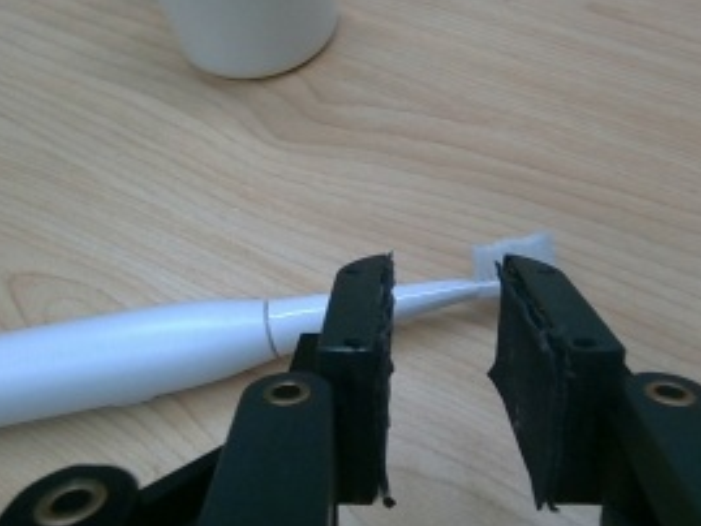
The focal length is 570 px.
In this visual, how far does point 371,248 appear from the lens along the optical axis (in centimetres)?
18.5

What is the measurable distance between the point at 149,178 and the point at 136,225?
2.2cm

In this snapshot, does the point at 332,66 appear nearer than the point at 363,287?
No

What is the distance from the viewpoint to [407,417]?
151 millimetres

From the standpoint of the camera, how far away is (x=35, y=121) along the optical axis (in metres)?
0.245

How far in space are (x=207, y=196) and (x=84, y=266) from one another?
0.046 m

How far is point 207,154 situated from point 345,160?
53 mm

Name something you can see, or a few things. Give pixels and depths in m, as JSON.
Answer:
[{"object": "handle", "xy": [53, 365], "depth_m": 0.154}]

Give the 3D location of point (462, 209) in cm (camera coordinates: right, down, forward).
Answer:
(3.8, -1.8, 18.9)

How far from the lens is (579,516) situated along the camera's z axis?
0.131 metres

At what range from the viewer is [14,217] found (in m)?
0.214

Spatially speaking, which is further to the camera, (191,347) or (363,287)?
(191,347)

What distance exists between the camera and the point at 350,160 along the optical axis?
0.684 ft

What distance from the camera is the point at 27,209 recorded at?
0.216 meters

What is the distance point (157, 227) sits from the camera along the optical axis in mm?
202

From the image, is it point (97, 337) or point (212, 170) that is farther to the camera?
point (212, 170)

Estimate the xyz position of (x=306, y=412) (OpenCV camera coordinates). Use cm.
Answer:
(-0.5, 1.8, 6.7)
